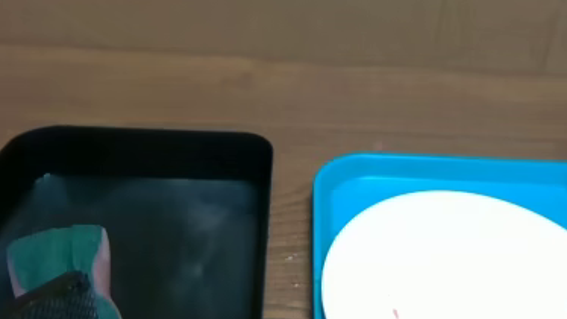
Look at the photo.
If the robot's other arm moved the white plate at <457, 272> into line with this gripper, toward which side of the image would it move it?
left

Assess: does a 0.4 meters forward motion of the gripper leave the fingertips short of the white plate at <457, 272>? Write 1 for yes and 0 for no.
0

